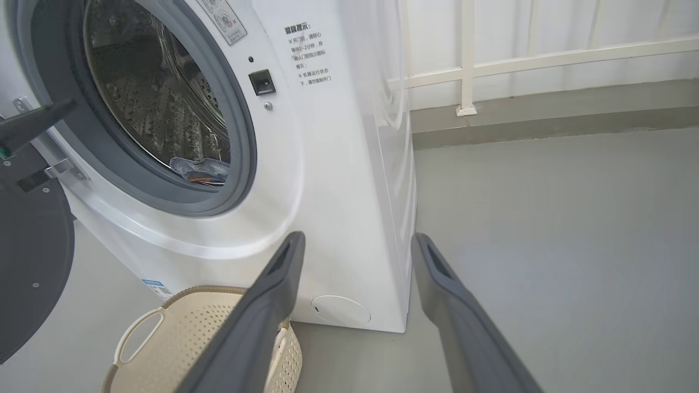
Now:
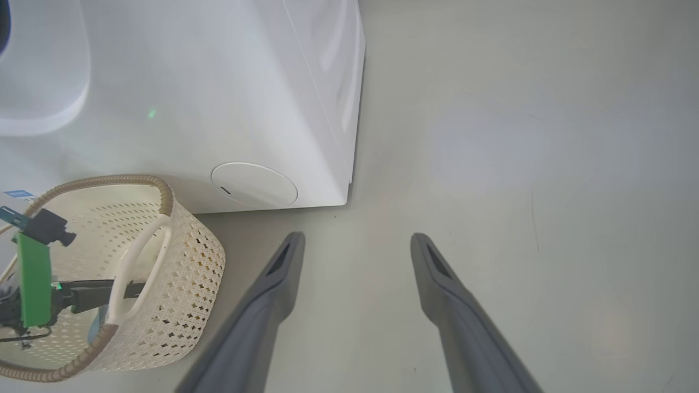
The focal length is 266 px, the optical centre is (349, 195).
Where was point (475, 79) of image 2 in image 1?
[503, 235]
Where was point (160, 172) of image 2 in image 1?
hidden
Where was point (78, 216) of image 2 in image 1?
[196, 311]
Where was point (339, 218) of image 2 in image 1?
[396, 341]
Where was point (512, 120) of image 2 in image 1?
[535, 275]
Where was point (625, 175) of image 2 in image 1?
[627, 334]
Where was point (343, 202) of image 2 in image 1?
[403, 330]
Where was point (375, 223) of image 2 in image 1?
[427, 351]
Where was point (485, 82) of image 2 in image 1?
[512, 239]
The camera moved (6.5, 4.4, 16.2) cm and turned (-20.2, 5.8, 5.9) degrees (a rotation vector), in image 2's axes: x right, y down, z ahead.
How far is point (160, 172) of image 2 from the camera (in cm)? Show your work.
In image 1: hidden, so can't triangulate
Depth ~ 31.6 cm
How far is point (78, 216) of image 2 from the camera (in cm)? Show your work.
In image 1: (196, 311)
Lens distortion: too large to triangulate
Depth ~ 38.2 cm
